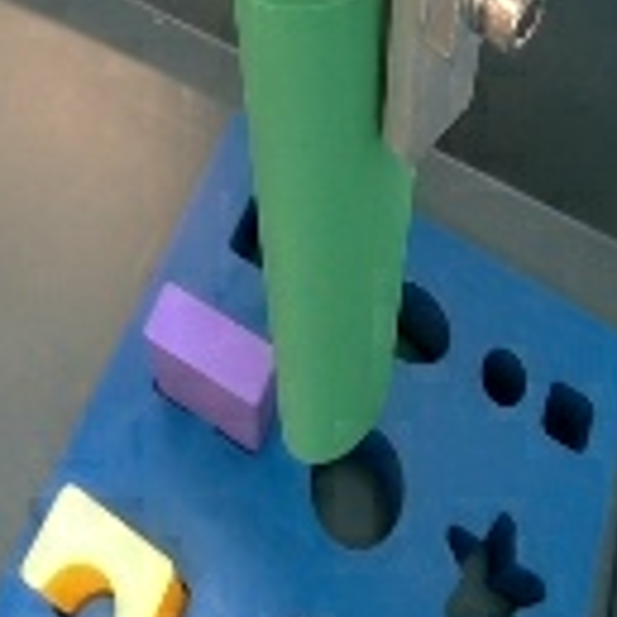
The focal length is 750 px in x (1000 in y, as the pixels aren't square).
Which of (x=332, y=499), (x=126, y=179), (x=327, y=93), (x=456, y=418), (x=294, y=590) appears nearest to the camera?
(x=327, y=93)

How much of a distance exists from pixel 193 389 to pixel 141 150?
6.55 inches

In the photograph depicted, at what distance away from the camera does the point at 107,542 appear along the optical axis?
0.28 m

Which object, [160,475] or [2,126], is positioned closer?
[160,475]

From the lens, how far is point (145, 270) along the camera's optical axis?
1.401 ft

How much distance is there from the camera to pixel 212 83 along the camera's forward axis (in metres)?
0.47

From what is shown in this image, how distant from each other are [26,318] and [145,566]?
0.577 feet

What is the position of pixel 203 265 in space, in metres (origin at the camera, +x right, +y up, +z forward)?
(-0.052, 0.017, 0.375)

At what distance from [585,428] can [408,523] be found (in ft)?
0.32

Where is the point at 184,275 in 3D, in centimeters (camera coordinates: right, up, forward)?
(-6.2, 1.3, 37.3)

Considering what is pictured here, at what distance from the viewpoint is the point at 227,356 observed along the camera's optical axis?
30.8 centimetres

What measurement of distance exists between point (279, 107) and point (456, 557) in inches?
10.34

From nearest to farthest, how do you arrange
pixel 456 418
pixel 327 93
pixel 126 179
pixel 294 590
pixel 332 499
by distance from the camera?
pixel 327 93, pixel 294 590, pixel 456 418, pixel 332 499, pixel 126 179

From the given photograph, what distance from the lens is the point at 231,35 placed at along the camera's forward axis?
473mm

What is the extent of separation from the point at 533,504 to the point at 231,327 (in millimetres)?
152

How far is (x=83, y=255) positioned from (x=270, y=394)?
0.16 meters

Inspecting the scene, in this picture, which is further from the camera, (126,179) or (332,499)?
(126,179)

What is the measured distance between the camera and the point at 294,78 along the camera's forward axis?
0.425ft

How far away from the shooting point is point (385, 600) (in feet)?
1.09

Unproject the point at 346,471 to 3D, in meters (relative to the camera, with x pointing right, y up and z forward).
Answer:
(0.020, -0.061, 0.391)

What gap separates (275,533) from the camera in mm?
339

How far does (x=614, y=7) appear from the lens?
0.37 meters

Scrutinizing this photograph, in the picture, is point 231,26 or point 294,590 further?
point 231,26
